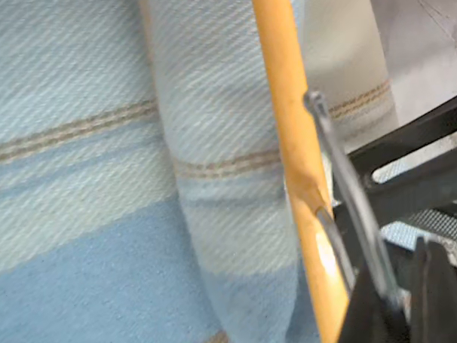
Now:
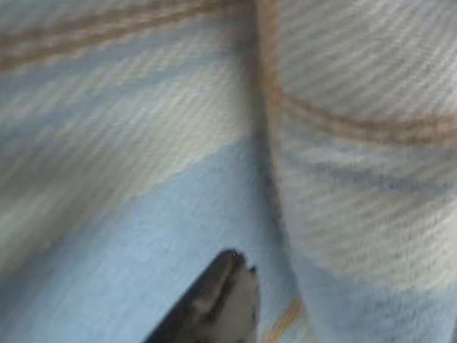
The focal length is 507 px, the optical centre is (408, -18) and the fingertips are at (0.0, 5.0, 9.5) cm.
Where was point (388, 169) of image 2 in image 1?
[232, 194]
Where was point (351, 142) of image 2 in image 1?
[206, 180]
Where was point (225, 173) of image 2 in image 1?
[155, 221]
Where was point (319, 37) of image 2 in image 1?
[177, 117]
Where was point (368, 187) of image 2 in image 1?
[223, 208]
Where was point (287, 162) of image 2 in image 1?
[185, 205]
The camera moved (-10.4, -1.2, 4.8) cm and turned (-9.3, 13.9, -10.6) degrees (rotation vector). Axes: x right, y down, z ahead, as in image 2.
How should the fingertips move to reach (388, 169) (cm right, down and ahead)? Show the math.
Match in image 1: (232, 194)
Lens distortion: small
Corrected for the turn = (232, 194) rotated by (9.3, -13.9, 10.6) degrees = (59, 74)
Shift in x = 59 - 388 = -329 px
Pixels from centre = 59 - 408 = -349 px
Depth = (focal length · move right - pixels from centre · move ahead) / shift = (507 · (-10.4) - (-349) · 4.8) / (-329) = (-5272.8 - (-1675.2)) / (-329) = -3597.6 / (-329) = 10.9 cm
Right of the camera ≈ -0.4 cm
Down from the camera ≈ 3.7 cm
Offset = (right, down, depth) - fingertips = (-0.4, 3.7, 10.9) - (0.0, 5.0, 9.5) = (-0.4, -1.3, 1.4) cm
Is that point where the fingertips would close? no
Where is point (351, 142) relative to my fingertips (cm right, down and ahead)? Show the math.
Match in image 1: (206, 180)
Lens distortion: small
Corrected for the turn = (206, 180) rotated by (9.3, -13.9, 10.6) degrees = (29, 56)
Shift in x = 29 - 351 = -322 px
Pixels from centre = 29 - 408 = -379 px
Depth = (focal length · move right - pixels from centre · move ahead) / shift = (507 · (-10.4) - (-379) · 4.8) / (-322) = (-5272.8 - (-1819.2)) / (-322) = -3453.6 / (-322) = 10.7 cm
Right of the camera ≈ -1.2 cm
Down from the camera ≈ 3.2 cm
Offset = (right, down, depth) - fingertips = (-1.2, 3.2, 10.7) - (0.0, 5.0, 9.5) = (-1.2, -1.8, 1.2) cm
Is that point where the fingertips would close? no
